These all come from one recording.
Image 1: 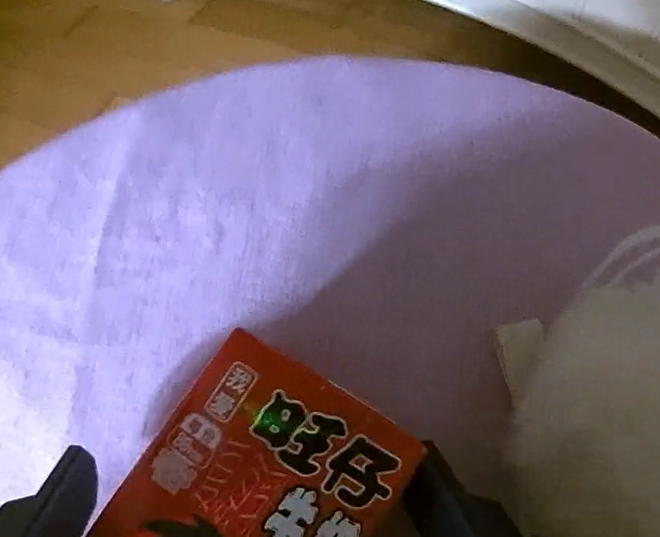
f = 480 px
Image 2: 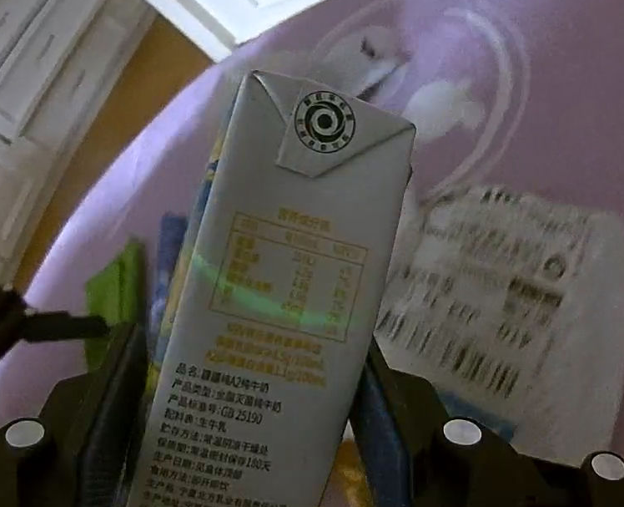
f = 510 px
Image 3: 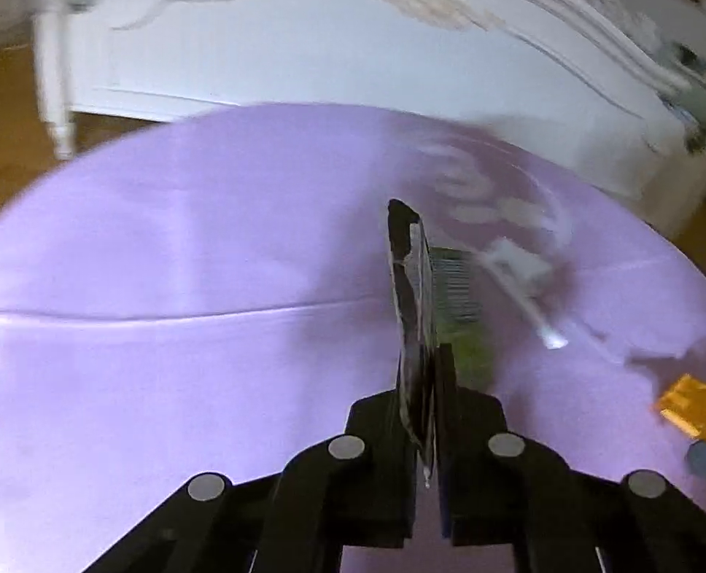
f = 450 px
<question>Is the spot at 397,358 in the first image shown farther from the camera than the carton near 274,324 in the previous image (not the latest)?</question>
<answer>yes</answer>
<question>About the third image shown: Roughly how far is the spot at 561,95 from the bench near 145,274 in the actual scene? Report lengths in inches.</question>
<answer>40.9 in</answer>
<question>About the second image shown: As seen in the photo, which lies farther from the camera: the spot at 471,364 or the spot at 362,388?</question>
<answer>the spot at 471,364</answer>
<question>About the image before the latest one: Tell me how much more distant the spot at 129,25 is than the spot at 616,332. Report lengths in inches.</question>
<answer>82.1 in</answer>
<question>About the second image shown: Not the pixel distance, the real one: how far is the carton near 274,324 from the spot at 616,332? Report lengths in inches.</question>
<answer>4.3 in</answer>
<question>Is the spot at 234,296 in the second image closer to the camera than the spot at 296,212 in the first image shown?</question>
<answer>yes</answer>
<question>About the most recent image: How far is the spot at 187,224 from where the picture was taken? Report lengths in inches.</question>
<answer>9.4 in</answer>
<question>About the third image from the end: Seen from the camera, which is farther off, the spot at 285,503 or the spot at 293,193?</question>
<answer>the spot at 293,193</answer>
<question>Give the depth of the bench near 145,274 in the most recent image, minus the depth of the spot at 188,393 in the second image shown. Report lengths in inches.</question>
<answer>4.8 in</answer>
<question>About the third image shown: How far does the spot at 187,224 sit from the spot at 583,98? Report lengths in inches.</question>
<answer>40.9 in</answer>
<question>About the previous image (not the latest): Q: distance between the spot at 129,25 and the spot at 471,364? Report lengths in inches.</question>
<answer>99.7 in</answer>
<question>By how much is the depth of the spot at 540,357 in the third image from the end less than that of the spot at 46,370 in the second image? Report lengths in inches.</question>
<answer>8.0 in</answer>
